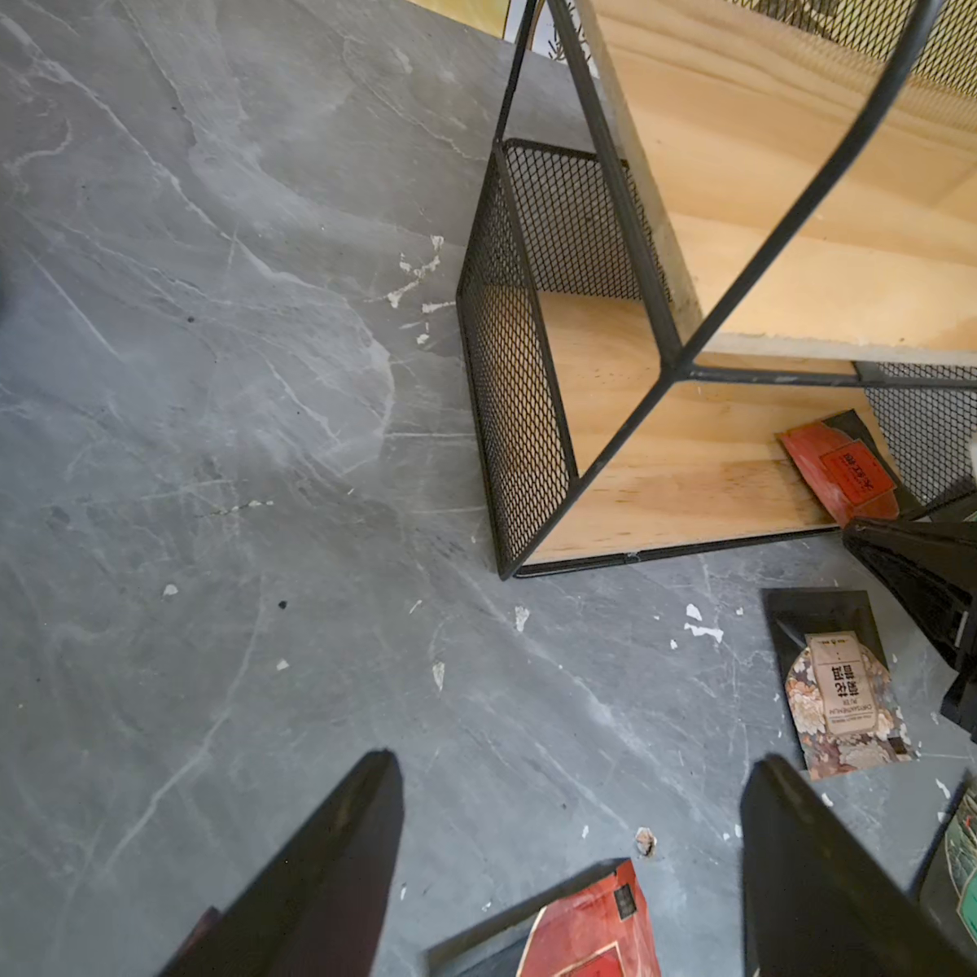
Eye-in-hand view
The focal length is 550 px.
Operator: Lateral offset direction of the red sachet @ (590,926) relative to the TCP: left or right?
Robot: right
Operator: Robot self-check: advance 8.3 cm in gripper direction; still short of the red sachet @ (590,926)? Write 1 for yes and 0 for no.
Robot: 0
